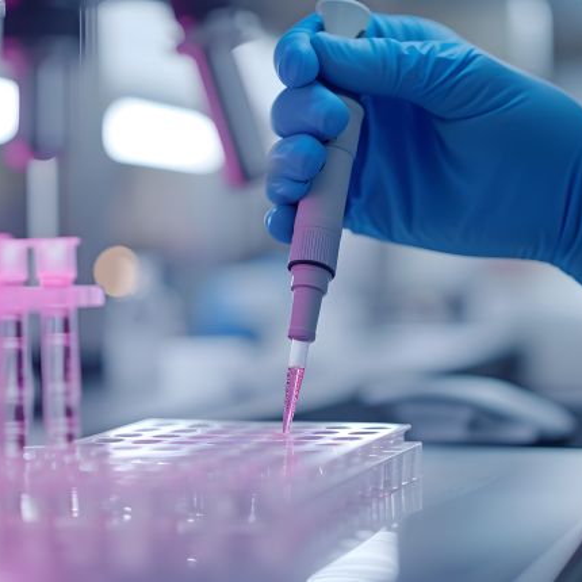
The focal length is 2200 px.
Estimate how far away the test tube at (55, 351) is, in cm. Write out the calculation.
Edge pixels: (55, 237), (57, 442)
Physical size ≈ 7.5 cm
Size in the image = √((57 − 55)² + (442 − 237)²) = 205 px
Distance from the camera = focal length × physical size ÷ size in the image = 2200 × 7.5 ÷ 205 = 80.5 cm
